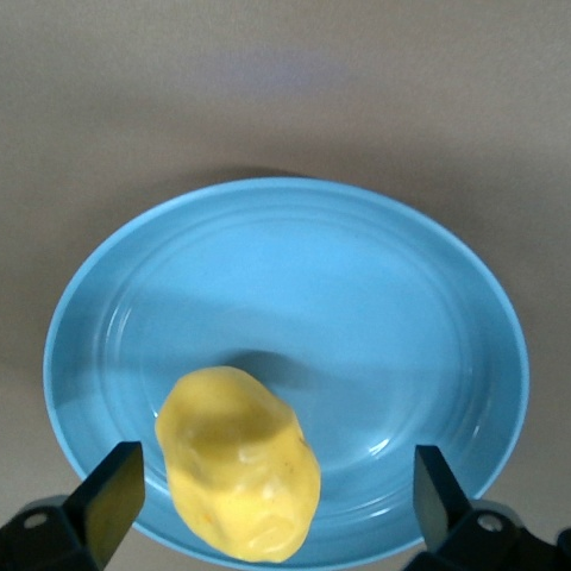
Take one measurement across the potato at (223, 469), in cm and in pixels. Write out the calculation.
Actual size ≈ 5.7 cm
Edges: (167, 482), (312, 449)
Apparent size = √((312 − 167)² + (482 − 449)²) = 149 px
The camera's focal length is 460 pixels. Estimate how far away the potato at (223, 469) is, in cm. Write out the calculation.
Depth = focal length × actual size ÷ apparent size = 460 × 5.7 ÷ 149 = 17.6 cm
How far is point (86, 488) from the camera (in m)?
0.120
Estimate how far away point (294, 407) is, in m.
0.210
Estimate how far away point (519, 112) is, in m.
0.166
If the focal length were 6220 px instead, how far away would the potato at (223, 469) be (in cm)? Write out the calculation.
Depth = focal length × actual size ÷ apparent size = 6220 × 5.7 ÷ 149 = 237.9 cm
